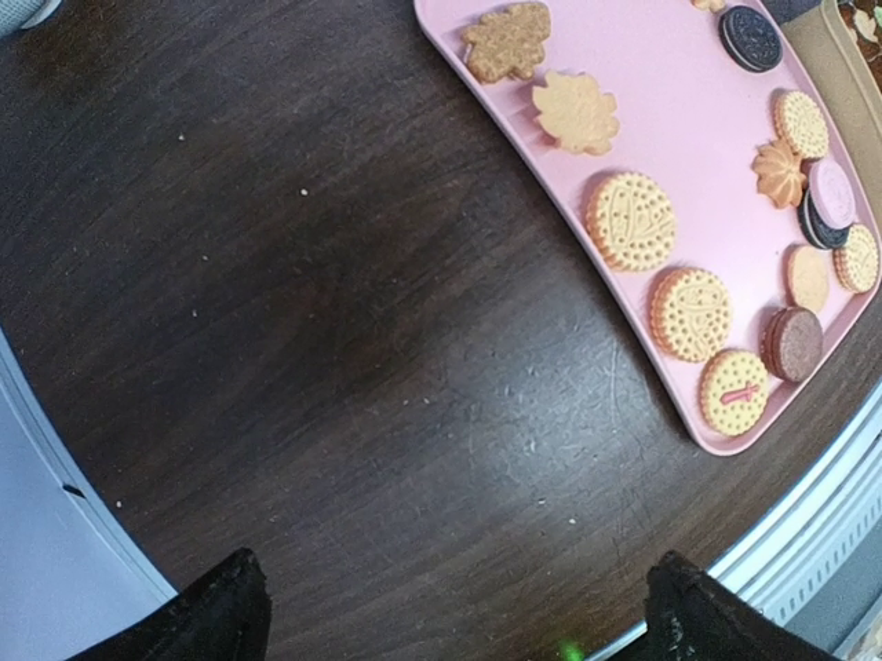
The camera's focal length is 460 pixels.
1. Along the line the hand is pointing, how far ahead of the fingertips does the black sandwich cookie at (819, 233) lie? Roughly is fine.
7 inches more.
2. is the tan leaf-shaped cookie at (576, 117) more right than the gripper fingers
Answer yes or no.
Yes
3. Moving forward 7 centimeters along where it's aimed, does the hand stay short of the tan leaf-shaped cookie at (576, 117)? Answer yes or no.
Yes
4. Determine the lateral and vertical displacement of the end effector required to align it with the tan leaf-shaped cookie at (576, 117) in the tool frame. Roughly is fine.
It's 2 inches to the right and 4 inches up.
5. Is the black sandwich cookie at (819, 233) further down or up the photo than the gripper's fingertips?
In the photo, the black sandwich cookie at (819, 233) appears further up.
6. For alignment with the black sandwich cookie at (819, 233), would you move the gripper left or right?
It's right for the black sandwich cookie at (819, 233).
